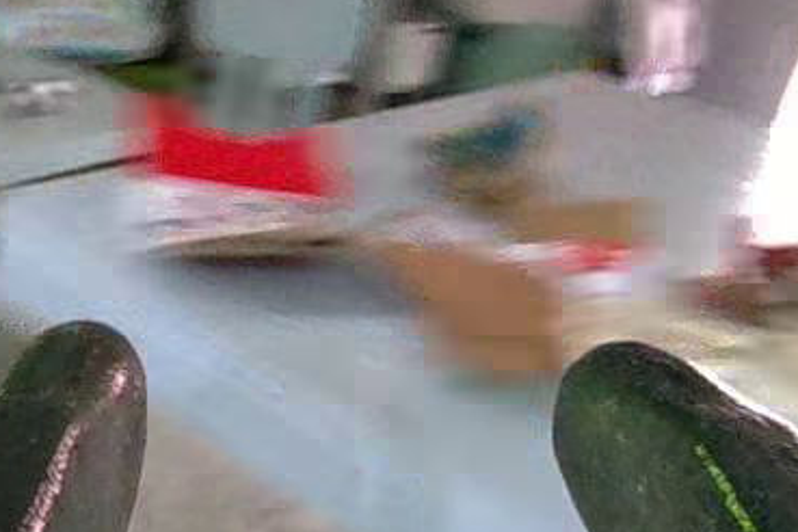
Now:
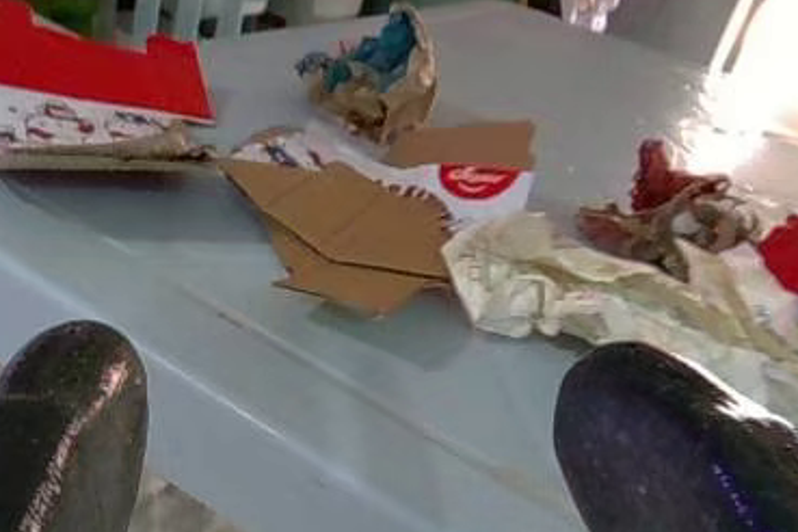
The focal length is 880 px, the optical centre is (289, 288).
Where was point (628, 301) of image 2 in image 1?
[736, 366]
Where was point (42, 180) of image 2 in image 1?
[199, 265]
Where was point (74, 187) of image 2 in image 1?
[229, 269]
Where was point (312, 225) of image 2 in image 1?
[441, 301]
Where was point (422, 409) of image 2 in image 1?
hidden
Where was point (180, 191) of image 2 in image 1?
[319, 271]
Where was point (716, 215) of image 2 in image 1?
out of view
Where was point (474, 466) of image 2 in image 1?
hidden
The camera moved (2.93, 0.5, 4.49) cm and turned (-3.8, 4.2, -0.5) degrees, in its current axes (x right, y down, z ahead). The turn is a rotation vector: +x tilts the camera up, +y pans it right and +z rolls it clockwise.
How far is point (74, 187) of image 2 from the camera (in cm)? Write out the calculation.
Match in image 1: (229, 269)
Lens distortion: small
Without the rotation = (229, 269) rotated by (3.8, -4.2, 0.5) degrees = (164, 209)
Parallax in x = 164 − 74 = 90 px
Pixels from centre = 164 − 289 = -125 px
Depth = (focal length × move right − pixels from centre × move ahead) ÷ parallax = (880 × 2.93 − (-125) × 4.49) ÷ 90 = (2578.4 − (-561.25)) ÷ 90 = 3139.65 ÷ 90 = 34.9 cm
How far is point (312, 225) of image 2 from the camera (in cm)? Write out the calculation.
Match in image 1: (441, 301)
Lens distortion: small
Without the rotation = (441, 301) rotated by (3.8, -4.2, 0.5) degrees = (376, 244)
Parallax in x = 376 − 312 = 64 px
Pixels from centre = 376 − 289 = 87 px
Depth = (focal length × move right − pixels from centre × move ahead) ÷ parallax = (880 × 2.93 − 87 × 4.49) ÷ 64 = (2578.4 − 390.63) ÷ 64 = 2187.77 ÷ 64 = 34.2 cm
